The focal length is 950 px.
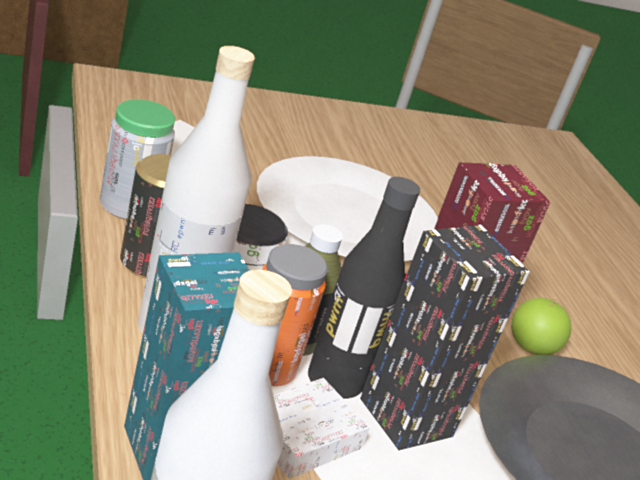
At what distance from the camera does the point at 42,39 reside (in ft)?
8.079

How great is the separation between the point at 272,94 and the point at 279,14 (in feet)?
9.665

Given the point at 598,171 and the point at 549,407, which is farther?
the point at 598,171

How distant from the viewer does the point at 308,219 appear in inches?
47.23

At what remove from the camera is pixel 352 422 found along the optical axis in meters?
0.869

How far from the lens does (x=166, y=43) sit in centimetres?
372.3

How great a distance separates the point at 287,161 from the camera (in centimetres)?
129.1

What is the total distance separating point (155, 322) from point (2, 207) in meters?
1.927

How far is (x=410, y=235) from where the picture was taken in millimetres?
1222

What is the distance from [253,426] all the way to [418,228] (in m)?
0.704

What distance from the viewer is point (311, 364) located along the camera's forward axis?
0.946 m

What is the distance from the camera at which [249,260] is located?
1.080 m

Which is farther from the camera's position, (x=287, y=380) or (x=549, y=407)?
(x=549, y=407)

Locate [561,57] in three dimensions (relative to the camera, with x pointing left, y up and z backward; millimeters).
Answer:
(-585, 442, -2300)

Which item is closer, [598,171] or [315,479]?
[315,479]

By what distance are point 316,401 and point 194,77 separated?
2.791 metres

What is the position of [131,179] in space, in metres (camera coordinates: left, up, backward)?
(0.212, 0.068, -1.065)

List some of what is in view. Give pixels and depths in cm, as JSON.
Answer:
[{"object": "jar", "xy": [131, 144], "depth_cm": 104.3}]
